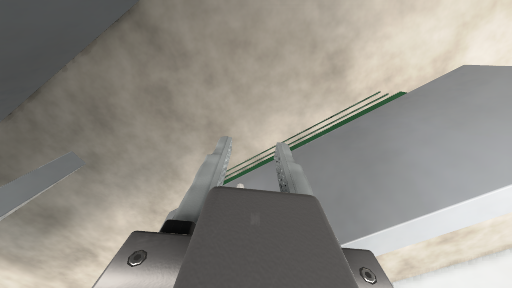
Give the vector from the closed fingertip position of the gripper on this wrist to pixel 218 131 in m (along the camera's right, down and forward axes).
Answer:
(-0.130, -0.047, 0.464)

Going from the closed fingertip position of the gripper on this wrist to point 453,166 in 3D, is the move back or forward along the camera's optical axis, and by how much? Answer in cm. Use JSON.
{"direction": "forward", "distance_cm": 3.6}

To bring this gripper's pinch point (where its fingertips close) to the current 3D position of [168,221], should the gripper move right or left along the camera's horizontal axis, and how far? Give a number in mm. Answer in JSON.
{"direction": "left", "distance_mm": 32}

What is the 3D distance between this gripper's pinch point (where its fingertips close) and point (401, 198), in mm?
184

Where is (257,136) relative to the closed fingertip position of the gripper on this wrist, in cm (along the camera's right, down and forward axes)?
(0.8, -3.0, 47.3)

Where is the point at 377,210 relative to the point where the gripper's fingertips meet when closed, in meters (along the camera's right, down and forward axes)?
(0.144, 0.074, 0.041)

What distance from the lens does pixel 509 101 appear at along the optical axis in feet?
0.761

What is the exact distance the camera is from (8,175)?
70.6cm

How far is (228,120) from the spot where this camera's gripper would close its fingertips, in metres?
0.464

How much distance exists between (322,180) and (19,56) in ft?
2.122

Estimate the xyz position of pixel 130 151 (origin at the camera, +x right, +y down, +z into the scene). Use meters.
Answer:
(-0.465, 0.028, 0.664)

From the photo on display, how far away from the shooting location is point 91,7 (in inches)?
14.37

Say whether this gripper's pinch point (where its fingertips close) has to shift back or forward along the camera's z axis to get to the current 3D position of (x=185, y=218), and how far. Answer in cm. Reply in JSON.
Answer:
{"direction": "back", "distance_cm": 9.3}

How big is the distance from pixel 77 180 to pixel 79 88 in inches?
15.34

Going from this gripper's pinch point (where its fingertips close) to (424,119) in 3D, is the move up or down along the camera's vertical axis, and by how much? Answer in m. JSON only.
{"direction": "up", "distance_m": 0.042}

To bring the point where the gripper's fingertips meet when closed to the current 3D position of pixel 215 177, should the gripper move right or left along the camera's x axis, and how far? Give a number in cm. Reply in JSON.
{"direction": "left", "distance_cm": 2.2}

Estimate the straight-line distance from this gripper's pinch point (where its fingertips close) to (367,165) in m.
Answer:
0.199

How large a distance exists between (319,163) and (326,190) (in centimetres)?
6.8

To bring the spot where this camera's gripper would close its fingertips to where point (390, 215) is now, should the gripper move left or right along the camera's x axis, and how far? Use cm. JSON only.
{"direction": "right", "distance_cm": 15.1}

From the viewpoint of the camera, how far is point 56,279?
1011 mm
